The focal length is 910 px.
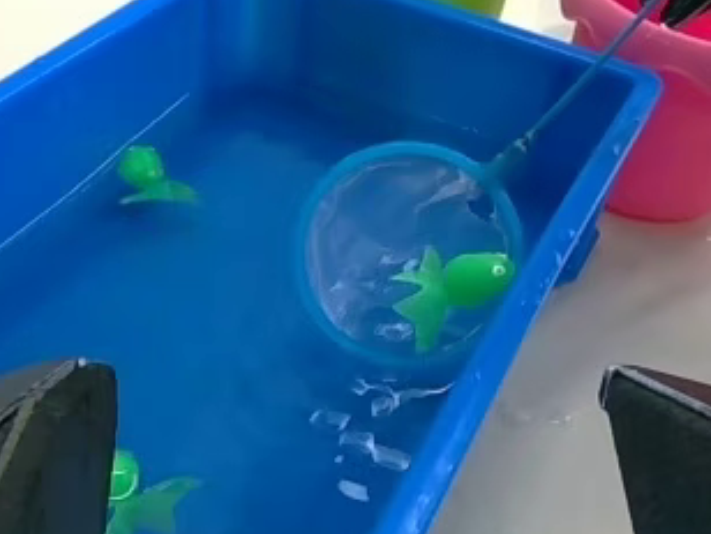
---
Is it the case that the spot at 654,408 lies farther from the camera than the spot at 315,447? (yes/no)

no

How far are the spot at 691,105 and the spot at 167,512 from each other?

228 millimetres

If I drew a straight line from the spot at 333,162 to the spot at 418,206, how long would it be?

68 millimetres

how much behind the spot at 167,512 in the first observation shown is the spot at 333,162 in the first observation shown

142 millimetres

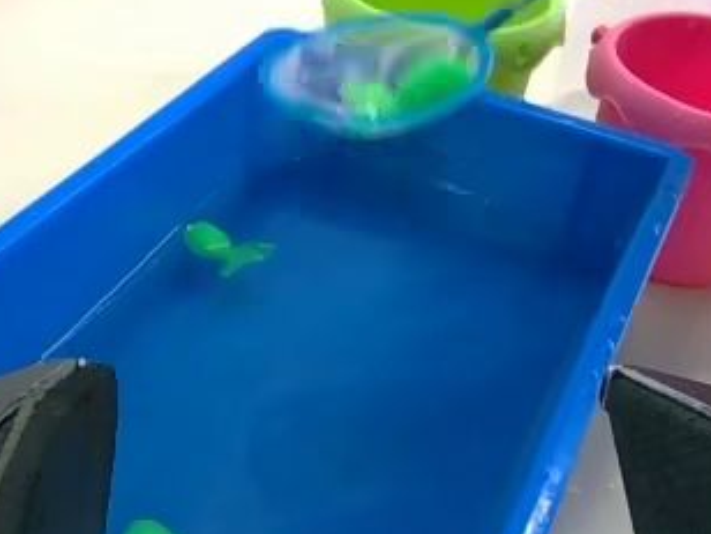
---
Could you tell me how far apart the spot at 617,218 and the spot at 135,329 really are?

188 millimetres

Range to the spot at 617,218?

355 millimetres

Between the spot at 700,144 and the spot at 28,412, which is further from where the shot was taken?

the spot at 700,144

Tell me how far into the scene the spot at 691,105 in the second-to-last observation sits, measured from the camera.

327 millimetres

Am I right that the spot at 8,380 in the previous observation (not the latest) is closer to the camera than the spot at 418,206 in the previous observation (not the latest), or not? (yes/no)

yes

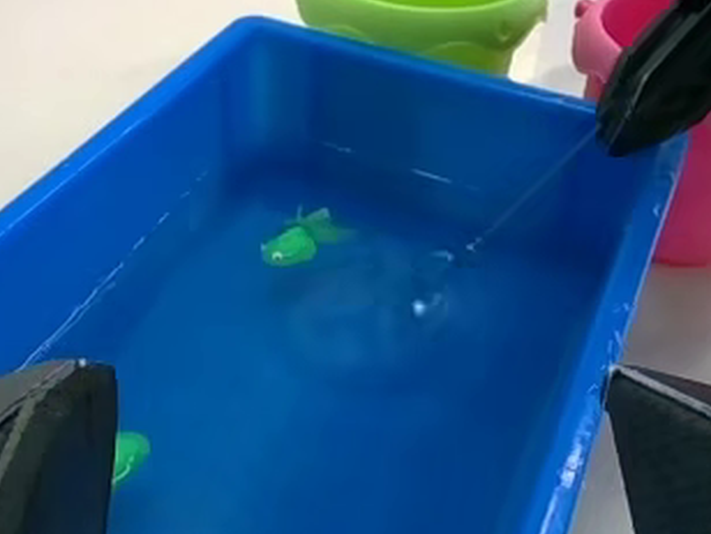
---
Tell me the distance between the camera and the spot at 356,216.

379 millimetres

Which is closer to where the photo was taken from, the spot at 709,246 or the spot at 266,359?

the spot at 266,359

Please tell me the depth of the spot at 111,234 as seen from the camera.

311 millimetres

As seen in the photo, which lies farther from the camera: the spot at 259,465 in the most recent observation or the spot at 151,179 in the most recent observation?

the spot at 151,179 in the most recent observation

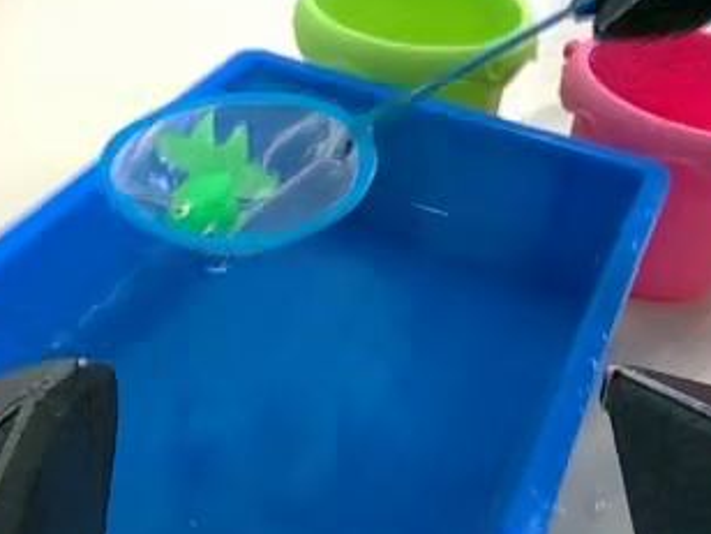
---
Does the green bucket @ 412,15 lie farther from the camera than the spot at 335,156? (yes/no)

yes

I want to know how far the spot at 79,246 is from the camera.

292 millimetres

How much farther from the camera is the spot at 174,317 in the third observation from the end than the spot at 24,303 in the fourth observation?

50 millimetres

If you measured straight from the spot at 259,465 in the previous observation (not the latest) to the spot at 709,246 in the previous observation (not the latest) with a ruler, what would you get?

214 millimetres

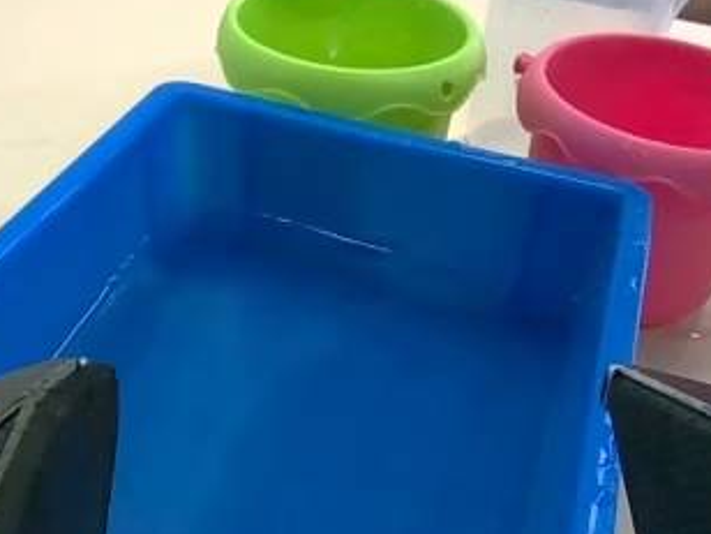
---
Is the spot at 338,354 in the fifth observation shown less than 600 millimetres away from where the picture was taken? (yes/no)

yes

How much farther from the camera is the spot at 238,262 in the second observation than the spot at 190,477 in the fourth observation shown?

86 millimetres

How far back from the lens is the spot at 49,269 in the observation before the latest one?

281 millimetres

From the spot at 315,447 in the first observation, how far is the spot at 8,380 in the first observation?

179 millimetres

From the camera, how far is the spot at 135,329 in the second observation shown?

318 millimetres

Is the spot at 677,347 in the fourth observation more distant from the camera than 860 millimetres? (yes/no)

no

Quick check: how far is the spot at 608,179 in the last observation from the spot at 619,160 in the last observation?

11 millimetres

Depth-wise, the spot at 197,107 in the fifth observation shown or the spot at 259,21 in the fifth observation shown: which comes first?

the spot at 197,107 in the fifth observation shown

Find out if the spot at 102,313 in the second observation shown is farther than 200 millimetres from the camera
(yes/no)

yes

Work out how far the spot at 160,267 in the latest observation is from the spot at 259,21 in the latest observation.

118 millimetres

